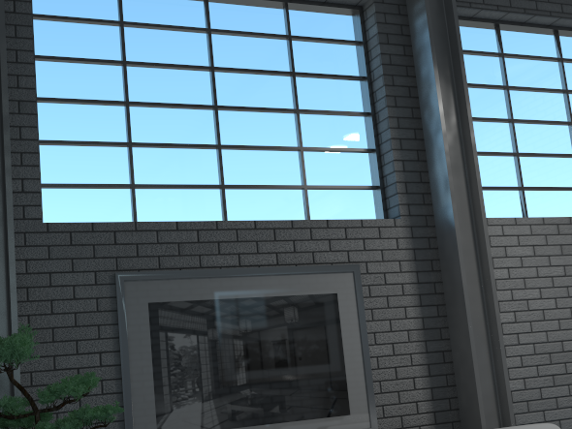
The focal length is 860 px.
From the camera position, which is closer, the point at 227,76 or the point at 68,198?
the point at 68,198

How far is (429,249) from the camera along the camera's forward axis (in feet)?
17.9

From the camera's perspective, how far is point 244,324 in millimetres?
4807

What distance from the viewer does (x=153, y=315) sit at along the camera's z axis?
4.60 meters

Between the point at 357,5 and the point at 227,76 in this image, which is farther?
the point at 357,5

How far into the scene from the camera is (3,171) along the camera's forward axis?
424cm

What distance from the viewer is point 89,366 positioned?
4.43m

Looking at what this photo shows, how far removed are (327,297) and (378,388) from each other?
623 mm

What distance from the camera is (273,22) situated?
219 inches

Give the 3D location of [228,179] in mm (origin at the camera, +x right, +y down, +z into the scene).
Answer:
(-349, -210, 5199)

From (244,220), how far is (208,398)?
3.68 ft

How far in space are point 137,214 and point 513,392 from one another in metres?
2.62

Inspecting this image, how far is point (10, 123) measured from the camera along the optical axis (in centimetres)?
454

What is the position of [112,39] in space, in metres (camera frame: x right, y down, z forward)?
(-1.02, -1.04, 5.09)

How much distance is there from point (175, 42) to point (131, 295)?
164cm

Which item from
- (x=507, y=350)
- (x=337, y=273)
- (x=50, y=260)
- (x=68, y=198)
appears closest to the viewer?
(x=50, y=260)

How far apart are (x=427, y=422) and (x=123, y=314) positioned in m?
1.96

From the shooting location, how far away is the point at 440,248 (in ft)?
17.5

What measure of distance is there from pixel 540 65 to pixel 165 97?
2937mm

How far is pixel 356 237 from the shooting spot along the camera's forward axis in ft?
17.2

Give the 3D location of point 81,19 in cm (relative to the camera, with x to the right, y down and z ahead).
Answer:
(-119, -114, 502)

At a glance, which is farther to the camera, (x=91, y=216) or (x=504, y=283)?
(x=504, y=283)

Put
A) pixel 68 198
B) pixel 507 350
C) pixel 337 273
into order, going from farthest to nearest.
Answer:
pixel 507 350
pixel 337 273
pixel 68 198
